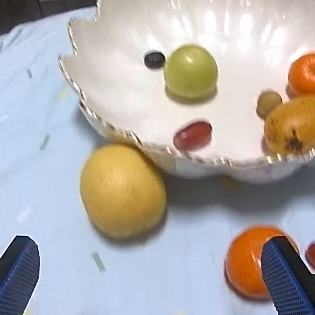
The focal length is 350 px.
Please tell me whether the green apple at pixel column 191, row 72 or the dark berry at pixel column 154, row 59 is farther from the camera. The dark berry
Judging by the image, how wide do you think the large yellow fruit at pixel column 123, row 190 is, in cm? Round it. 5 cm
